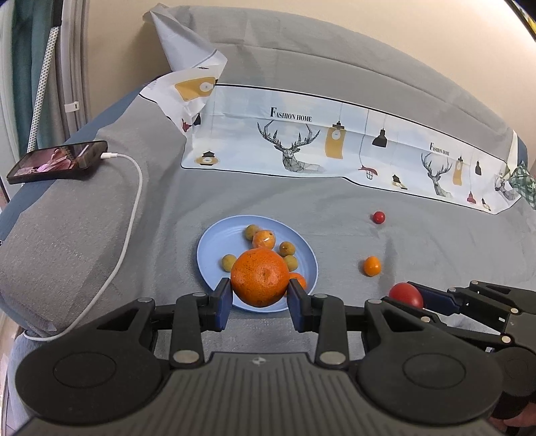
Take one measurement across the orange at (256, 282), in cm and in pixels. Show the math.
Actual span ≈ 3.4 cm
Endpoints: (249, 304), (269, 250)
Span in pixels = √((269 - 249)² + (304 - 250)²) = 58 px
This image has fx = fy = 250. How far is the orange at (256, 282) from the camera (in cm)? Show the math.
Distance = focal length · actual span / span in pixels = 250 · 3.4 / 58 = 14.7 cm
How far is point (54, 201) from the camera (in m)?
0.20
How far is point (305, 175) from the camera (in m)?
0.64
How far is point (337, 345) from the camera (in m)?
0.07
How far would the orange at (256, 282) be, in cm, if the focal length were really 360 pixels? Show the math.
Distance = focal length · actual span / span in pixels = 360 · 3.4 / 58 = 21.1 cm
